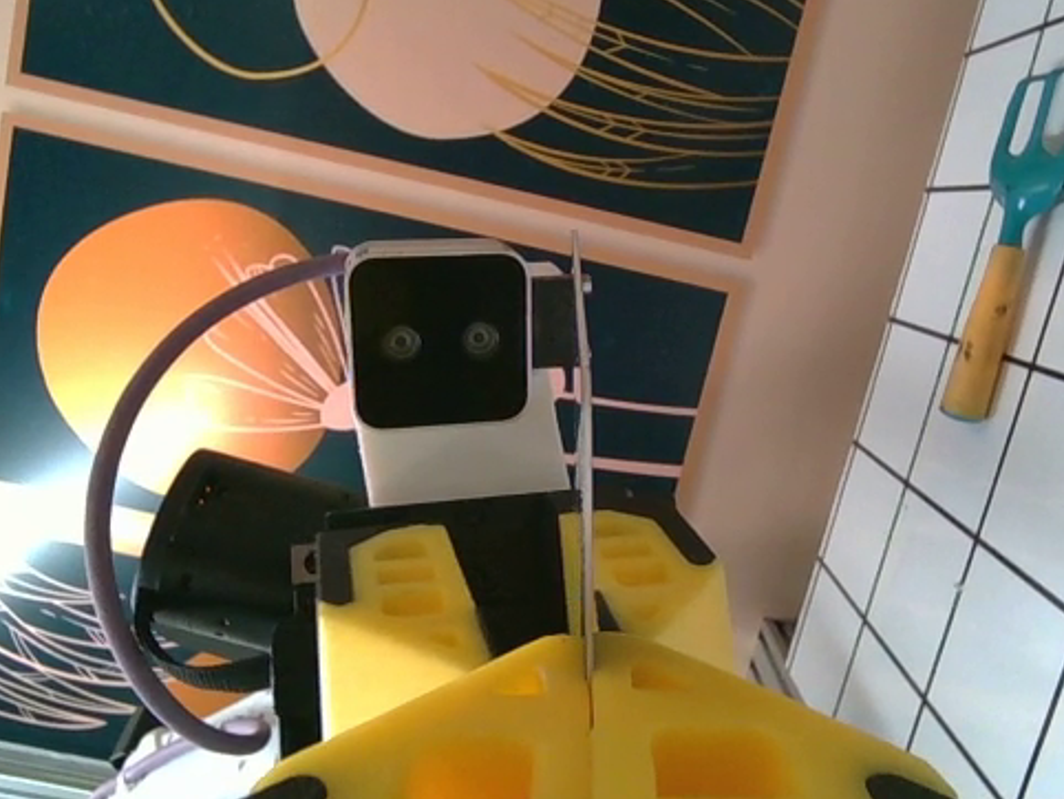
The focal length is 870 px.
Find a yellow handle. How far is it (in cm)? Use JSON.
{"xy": [967, 396], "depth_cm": 49.4}
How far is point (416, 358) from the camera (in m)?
0.20
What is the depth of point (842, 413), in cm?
75.1
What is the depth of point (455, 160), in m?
0.72
